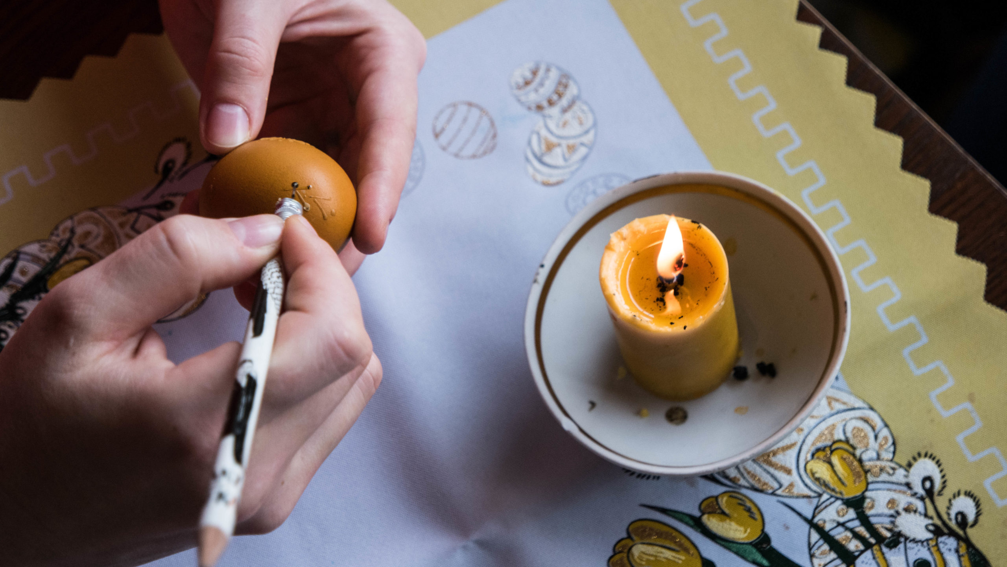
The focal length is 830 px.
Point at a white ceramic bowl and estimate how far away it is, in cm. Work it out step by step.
Position in the image: (766, 326)
Edges: (540, 386), (842, 271)
Apparent size = √((842 - 540)² + (386 - 271)²) = 323 px
Real size ≈ 12.6 cm
Distance = focal length × real size / apparent size = 830 × 12.6 / 323 = 32.4 cm
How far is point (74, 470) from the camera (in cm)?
27.6
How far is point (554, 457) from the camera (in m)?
0.344
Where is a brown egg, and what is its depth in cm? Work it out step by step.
Position in the image: (282, 178)
Edges: (209, 173), (355, 199)
Apparent size = √((355 - 209)² + (199 - 173)²) = 148 px
Real size ≈ 5.3 cm
Distance = focal length × real size / apparent size = 830 × 5.3 / 148 = 29.7 cm
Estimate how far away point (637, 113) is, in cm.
38.7
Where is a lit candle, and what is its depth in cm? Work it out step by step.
Position in the image: (670, 306)
Edges: (648, 217), (694, 397)
Apparent size = √((694 - 648)² + (397 - 217)²) = 186 px
Real size ≈ 6.8 cm
Distance = focal length × real size / apparent size = 830 × 6.8 / 186 = 30.3 cm
